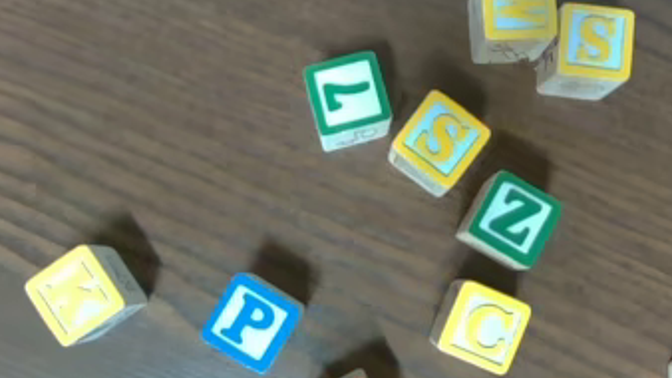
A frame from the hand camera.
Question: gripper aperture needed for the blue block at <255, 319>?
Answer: about 31 mm

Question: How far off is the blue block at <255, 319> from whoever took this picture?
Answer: about 255 mm

